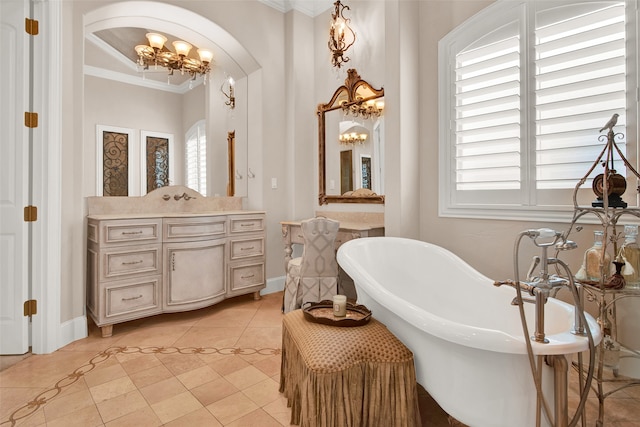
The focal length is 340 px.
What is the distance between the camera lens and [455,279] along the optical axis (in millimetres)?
2131

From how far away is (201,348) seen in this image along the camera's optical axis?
246 centimetres

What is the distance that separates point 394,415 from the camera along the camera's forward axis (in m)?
1.42

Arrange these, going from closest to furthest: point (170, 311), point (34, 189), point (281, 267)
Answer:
point (34, 189)
point (170, 311)
point (281, 267)

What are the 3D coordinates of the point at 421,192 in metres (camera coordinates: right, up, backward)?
(0.91, 0.19, -3.02)

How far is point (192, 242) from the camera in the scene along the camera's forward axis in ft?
9.91

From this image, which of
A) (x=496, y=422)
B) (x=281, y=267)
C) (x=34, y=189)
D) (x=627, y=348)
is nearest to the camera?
(x=496, y=422)

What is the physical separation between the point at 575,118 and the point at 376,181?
1.71m

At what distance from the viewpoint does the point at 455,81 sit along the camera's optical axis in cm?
271

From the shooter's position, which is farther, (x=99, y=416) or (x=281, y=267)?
(x=281, y=267)

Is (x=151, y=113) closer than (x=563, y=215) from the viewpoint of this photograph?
No

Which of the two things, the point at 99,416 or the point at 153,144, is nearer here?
the point at 99,416

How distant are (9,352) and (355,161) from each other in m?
3.23

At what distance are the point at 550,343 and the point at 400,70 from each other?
238 centimetres

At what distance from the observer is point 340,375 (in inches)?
53.9

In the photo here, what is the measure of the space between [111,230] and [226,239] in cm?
98

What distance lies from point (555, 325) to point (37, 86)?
11.2 ft

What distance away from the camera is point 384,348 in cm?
146

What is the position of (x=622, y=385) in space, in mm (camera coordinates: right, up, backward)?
(1721, -978, -1921)

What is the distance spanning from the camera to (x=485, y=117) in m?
2.52

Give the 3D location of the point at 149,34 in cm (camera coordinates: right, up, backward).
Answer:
(-167, 175, -330)

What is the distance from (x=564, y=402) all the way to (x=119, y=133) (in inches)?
141

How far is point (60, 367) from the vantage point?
2.17m
